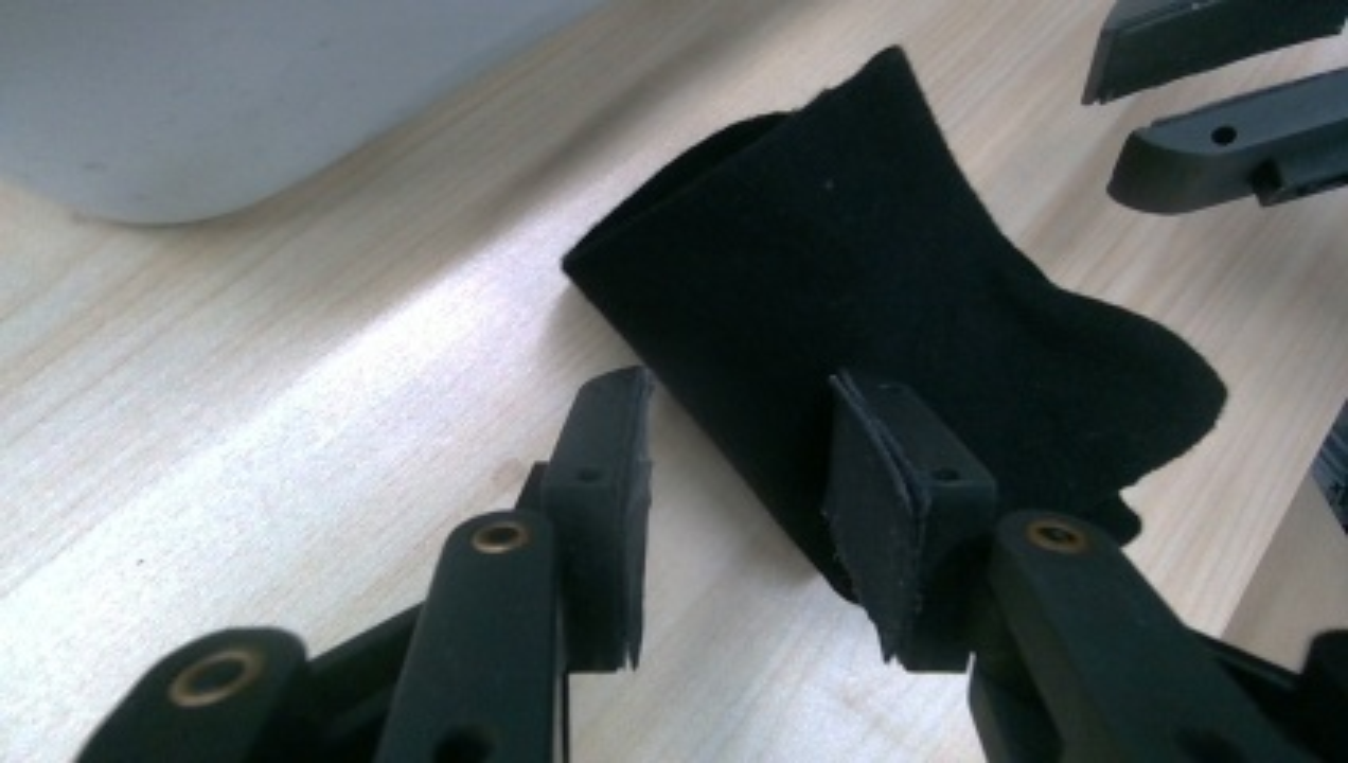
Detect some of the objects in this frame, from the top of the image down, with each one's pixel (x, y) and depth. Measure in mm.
- white plastic container: [112, 109]; 81 mm
- black cloth: [774, 255]; 106 mm

